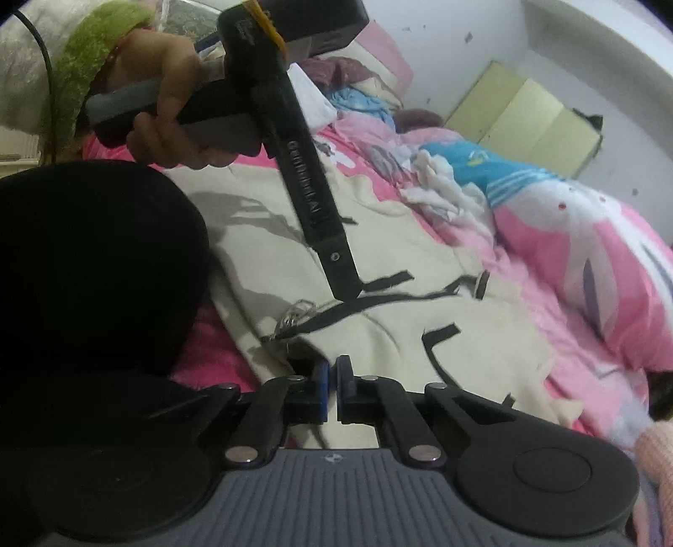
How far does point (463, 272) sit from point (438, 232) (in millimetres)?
200

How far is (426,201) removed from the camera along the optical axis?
743mm

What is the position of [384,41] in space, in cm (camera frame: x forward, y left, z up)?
(124.7, -26.1, 126.8)

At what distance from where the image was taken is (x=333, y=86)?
1049 mm

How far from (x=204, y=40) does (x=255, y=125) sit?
778mm

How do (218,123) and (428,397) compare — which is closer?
(428,397)

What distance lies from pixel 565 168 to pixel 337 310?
2325mm

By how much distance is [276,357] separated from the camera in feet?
0.592

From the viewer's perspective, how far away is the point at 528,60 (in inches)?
73.50

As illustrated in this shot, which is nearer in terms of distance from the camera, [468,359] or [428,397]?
[428,397]

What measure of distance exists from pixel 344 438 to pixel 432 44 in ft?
6.961

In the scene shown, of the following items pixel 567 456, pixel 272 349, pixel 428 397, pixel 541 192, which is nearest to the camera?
pixel 567 456

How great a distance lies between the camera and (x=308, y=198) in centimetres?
15.0

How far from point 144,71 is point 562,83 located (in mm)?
3078

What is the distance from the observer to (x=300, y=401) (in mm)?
95

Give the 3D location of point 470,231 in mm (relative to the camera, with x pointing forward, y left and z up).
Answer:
(688, -323, 132)

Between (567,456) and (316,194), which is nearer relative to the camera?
(567,456)

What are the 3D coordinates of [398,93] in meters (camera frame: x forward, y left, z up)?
(1.535, -0.374, 1.112)

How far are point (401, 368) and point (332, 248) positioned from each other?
10.3cm

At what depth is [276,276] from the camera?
22.0 centimetres

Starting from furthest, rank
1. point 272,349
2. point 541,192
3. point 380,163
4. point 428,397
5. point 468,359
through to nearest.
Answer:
point 380,163 → point 541,192 → point 468,359 → point 272,349 → point 428,397

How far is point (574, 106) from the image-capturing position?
5.634 ft

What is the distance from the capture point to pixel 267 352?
0.181m
